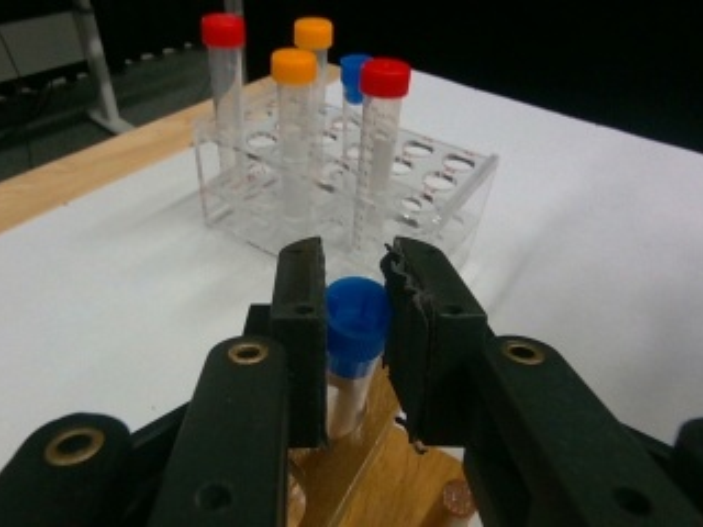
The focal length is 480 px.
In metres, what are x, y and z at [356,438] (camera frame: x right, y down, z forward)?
(0.001, 0.040, 0.108)

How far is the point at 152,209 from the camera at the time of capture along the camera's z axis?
1.045 ft

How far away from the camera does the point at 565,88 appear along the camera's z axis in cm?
85.1

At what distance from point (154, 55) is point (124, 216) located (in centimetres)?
218.7

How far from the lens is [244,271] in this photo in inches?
11.11

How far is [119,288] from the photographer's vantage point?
26.1 centimetres

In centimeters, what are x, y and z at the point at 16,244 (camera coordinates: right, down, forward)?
(-21.0, -1.2, 27.9)

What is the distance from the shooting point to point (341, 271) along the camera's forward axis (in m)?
0.276

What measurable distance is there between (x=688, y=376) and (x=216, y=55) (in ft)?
0.951

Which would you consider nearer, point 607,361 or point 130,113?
point 607,361

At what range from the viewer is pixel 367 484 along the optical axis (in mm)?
179

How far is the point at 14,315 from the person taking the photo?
23.9cm

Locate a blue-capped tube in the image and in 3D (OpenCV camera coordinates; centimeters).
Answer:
[356, 319], at (0.1, 1.1, 9.2)

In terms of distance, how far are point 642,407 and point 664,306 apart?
82mm

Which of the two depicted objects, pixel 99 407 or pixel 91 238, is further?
pixel 91 238

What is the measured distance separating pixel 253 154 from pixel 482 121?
0.937 feet

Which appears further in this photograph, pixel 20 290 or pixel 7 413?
pixel 20 290

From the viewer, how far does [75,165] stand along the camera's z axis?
1.274ft
